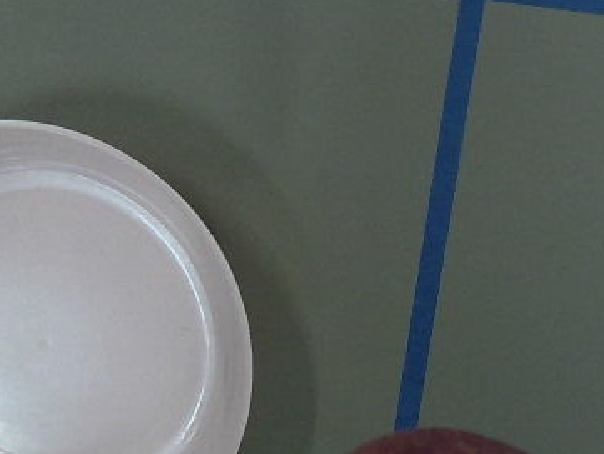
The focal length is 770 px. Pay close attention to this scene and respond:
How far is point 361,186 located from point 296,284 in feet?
0.174

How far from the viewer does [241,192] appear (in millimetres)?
344

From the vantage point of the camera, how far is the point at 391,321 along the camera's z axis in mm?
340

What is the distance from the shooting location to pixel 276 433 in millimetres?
359

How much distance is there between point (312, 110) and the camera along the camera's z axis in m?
0.332

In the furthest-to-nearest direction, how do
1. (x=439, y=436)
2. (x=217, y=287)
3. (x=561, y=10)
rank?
1. (x=217, y=287)
2. (x=561, y=10)
3. (x=439, y=436)

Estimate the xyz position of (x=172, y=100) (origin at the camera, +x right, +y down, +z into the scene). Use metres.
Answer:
(-0.056, -0.055, 0.343)

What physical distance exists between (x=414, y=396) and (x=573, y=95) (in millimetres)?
147

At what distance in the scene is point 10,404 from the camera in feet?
1.220

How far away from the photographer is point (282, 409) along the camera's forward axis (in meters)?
0.356

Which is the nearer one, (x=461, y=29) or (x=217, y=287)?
(x=461, y=29)

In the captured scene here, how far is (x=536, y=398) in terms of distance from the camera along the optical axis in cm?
33.4

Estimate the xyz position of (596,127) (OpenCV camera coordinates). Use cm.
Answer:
(12.2, -4.1, 31.1)

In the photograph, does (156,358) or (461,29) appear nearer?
(461,29)

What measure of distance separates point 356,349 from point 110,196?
0.413ft

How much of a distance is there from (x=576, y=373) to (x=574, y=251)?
5.4cm

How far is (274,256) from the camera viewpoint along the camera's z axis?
1.133 ft

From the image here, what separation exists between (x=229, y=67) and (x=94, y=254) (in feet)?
0.336

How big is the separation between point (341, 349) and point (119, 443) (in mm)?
111

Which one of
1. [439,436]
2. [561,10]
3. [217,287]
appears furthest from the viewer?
[217,287]

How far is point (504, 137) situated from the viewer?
0.318 metres

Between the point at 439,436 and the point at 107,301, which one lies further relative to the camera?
the point at 107,301

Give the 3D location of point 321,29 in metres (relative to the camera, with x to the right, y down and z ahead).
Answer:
(0.008, -0.083, 0.326)
